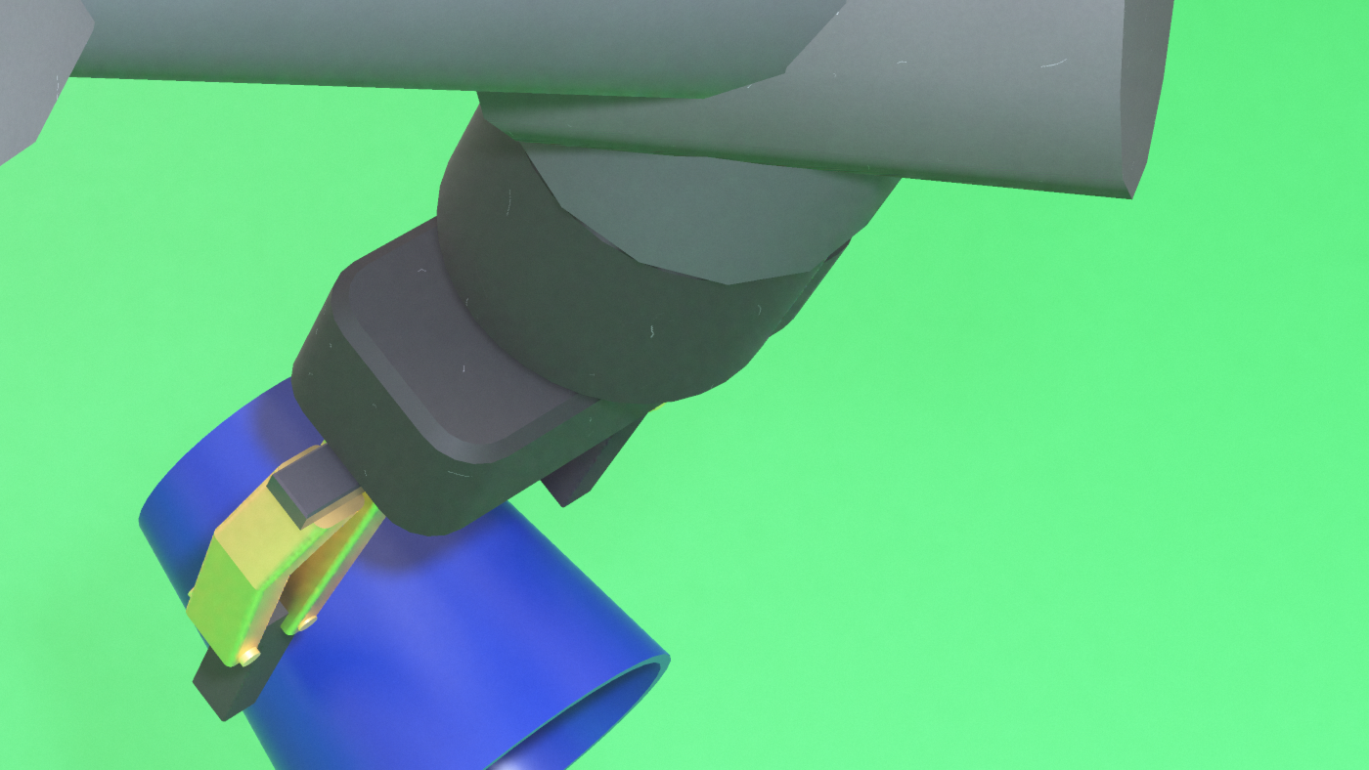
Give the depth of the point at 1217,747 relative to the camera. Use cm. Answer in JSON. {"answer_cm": 148}
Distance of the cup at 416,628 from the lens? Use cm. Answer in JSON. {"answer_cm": 77}
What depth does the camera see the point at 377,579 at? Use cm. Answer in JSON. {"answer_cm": 77}
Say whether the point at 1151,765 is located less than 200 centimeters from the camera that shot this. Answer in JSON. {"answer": true}
